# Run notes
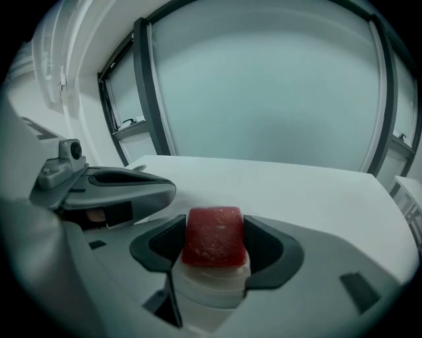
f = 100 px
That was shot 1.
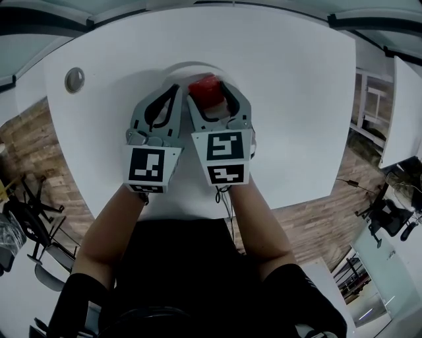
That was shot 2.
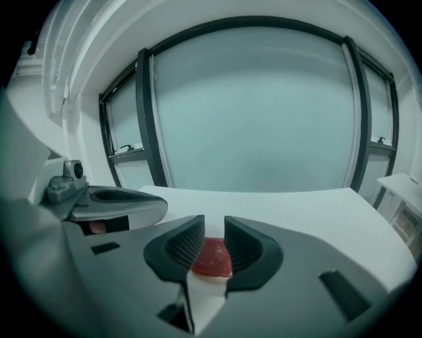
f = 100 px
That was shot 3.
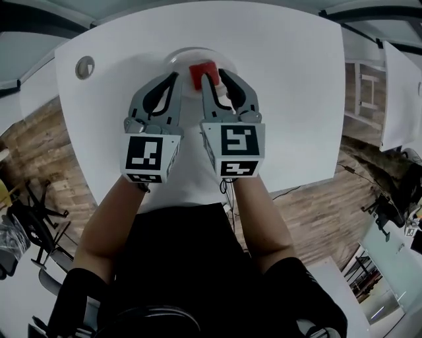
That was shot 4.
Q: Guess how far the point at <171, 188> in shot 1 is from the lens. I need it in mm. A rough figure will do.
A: Depth: 103 mm.
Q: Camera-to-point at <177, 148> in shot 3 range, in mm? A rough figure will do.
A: The depth is 712 mm.
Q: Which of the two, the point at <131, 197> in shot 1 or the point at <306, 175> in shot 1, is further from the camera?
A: The point at <306, 175> in shot 1.
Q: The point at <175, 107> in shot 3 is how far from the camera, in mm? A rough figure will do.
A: Depth: 605 mm.
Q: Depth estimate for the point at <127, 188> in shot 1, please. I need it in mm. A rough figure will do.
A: The point at <127, 188> in shot 1 sits about 68 mm away.
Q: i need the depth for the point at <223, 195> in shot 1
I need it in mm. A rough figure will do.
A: The camera is 186 mm from the point at <223, 195> in shot 1.
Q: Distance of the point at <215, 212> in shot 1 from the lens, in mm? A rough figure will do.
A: The point at <215, 212> in shot 1 sits about 98 mm away.
